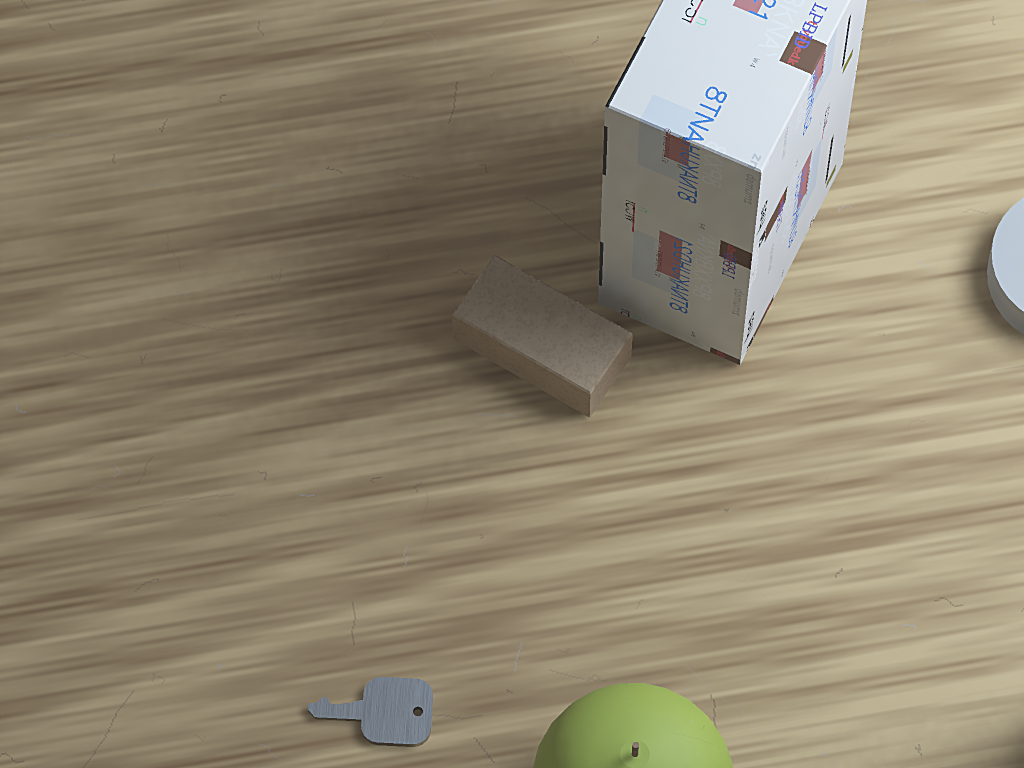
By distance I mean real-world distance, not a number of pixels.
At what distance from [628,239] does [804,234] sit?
10.4 cm

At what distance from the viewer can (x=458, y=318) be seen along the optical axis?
1660 millimetres

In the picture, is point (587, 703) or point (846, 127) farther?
point (846, 127)

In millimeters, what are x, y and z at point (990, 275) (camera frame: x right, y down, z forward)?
(195, -44, 1683)

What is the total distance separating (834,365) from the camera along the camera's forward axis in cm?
167.7

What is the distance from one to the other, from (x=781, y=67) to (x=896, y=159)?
190 millimetres

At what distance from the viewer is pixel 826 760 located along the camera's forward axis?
1.608 meters

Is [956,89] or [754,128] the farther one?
[956,89]

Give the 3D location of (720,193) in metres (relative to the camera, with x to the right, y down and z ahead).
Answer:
(0.078, -0.072, 1.550)

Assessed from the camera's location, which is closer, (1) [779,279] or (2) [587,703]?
(2) [587,703]

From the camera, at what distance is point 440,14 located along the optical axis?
1.745m

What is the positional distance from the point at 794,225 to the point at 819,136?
51mm

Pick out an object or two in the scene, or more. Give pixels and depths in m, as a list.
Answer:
- key (386, 711): 1.614 m

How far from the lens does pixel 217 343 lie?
168.3 cm

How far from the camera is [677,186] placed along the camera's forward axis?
1561 millimetres

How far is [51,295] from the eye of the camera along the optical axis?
1692 mm

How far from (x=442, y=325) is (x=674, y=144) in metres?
0.189

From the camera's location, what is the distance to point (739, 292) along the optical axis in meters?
1.617
